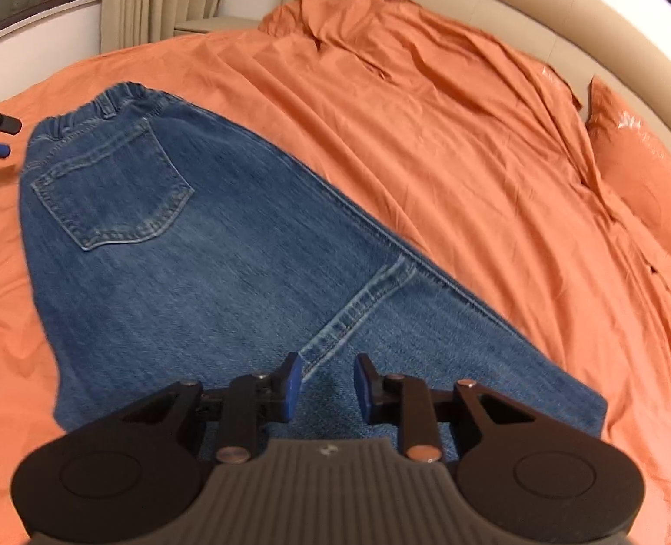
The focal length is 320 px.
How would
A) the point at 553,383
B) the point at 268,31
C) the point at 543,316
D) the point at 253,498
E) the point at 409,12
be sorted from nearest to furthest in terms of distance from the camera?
the point at 253,498 < the point at 553,383 < the point at 543,316 < the point at 409,12 < the point at 268,31

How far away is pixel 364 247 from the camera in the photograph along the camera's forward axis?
271 mm

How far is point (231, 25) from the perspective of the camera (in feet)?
3.469

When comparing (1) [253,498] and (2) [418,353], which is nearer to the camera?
(1) [253,498]

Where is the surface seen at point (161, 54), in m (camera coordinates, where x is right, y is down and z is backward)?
(-0.366, -0.466, -0.490)

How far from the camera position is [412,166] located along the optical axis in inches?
14.92

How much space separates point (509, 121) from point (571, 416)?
23.61 inches

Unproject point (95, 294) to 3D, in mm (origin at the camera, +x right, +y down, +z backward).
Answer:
(-152, 13, -163)

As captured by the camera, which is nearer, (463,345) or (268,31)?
(463,345)

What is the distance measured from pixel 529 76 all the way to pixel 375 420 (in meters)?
0.824

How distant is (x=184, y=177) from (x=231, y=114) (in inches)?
6.40

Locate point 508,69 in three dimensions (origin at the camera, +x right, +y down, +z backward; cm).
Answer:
(40.5, -48.0, -56.4)

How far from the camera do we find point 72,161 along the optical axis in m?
0.238

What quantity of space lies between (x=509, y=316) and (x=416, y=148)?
0.857ft

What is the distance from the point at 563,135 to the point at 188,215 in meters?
0.764

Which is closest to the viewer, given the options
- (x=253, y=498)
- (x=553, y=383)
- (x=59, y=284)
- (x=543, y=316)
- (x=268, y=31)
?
(x=253, y=498)

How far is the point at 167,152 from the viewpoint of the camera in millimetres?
256

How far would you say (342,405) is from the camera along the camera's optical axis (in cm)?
18.5

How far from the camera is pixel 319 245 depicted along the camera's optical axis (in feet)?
0.853

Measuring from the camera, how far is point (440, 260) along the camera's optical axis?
293 millimetres

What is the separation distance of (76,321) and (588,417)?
416 mm

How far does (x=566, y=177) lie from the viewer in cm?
52.3
